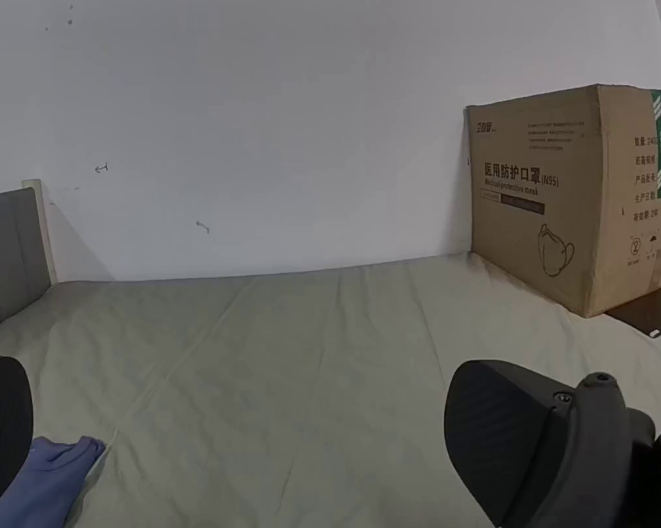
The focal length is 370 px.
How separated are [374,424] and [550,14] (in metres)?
1.520

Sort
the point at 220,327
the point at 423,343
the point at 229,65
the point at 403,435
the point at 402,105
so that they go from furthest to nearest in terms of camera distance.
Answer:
1. the point at 402,105
2. the point at 229,65
3. the point at 220,327
4. the point at 423,343
5. the point at 403,435

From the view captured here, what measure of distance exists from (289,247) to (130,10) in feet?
3.134

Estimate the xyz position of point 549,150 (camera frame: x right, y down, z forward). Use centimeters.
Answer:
(55.1, -24.0, 80.6)

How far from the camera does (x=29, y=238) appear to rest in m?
0.925

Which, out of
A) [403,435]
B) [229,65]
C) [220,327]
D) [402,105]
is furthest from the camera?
[402,105]

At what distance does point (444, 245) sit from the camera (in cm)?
129.7

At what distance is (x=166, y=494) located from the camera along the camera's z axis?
0.383 m

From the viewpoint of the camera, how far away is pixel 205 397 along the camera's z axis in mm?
581

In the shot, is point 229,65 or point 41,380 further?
point 229,65

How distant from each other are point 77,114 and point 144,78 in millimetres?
273

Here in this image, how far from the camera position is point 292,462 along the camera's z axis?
460 mm

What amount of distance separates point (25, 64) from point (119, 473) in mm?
1321

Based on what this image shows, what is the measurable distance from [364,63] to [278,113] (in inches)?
12.77

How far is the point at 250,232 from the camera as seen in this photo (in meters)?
1.170

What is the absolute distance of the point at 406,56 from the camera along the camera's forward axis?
1079mm

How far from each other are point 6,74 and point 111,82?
461 millimetres

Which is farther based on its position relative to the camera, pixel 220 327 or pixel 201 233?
pixel 201 233

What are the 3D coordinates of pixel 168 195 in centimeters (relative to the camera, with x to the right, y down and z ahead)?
(-51.1, -20.9, 109.1)

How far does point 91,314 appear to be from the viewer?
85.2 cm

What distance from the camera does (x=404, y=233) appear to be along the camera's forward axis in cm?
125.8

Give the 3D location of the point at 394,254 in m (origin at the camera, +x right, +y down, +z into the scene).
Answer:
(0.217, -0.027, 1.273)

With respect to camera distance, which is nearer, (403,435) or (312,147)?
(403,435)
